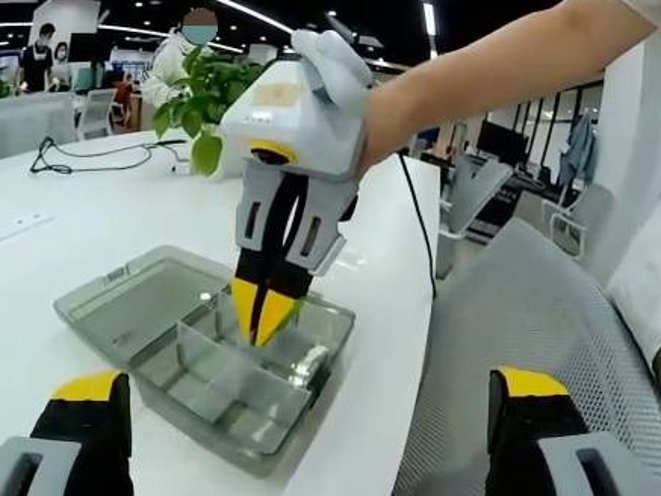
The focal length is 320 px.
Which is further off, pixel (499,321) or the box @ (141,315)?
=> Farther: pixel (499,321)
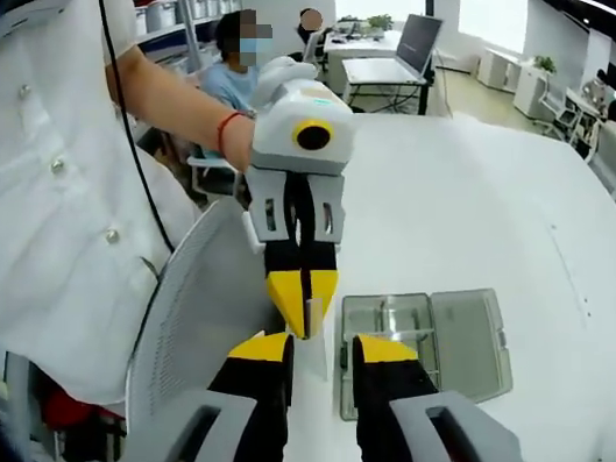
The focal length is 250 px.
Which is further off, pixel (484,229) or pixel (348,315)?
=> Farther: pixel (484,229)
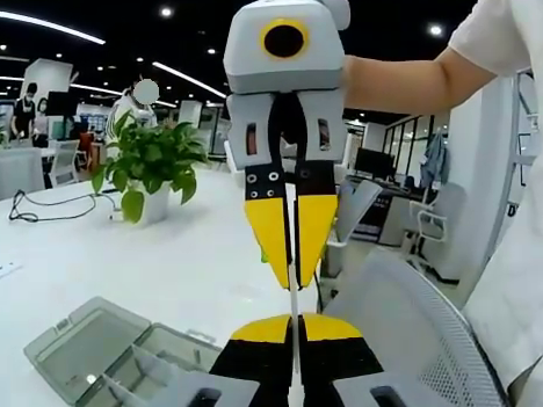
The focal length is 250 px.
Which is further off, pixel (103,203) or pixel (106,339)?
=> Farther: pixel (103,203)
